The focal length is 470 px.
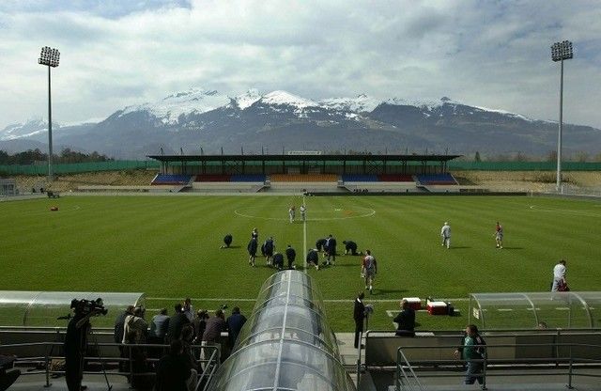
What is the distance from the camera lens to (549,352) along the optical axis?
37.0ft

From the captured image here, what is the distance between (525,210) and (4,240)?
47.8 meters

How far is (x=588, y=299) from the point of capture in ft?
38.0

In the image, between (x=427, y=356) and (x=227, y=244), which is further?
(x=227, y=244)

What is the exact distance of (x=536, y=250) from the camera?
90.5ft

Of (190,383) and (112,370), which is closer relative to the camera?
(190,383)

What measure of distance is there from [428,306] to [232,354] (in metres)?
11.8

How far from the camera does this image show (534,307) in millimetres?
11531

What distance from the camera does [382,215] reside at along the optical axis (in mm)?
44844

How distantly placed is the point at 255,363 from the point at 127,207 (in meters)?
54.0

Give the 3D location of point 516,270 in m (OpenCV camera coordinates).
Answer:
(10.35, 3.57, 22.67)

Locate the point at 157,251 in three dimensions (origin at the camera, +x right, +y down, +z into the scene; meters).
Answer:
(-8.22, 3.21, 27.22)

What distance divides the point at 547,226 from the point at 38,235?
37.9 metres

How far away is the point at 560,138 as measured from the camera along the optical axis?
74.8m

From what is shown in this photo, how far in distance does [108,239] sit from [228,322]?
77.4 ft

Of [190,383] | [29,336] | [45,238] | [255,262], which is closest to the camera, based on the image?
[190,383]

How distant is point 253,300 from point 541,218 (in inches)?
1343

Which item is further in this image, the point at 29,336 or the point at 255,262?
the point at 255,262

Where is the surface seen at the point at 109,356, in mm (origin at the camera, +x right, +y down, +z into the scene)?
(-4395, 3704, 10906)

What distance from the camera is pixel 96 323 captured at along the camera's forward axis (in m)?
11.5

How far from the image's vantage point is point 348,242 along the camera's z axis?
85.6ft

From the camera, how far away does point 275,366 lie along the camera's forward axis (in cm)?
504

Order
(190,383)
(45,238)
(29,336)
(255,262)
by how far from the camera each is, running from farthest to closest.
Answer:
(45,238) > (255,262) > (29,336) > (190,383)
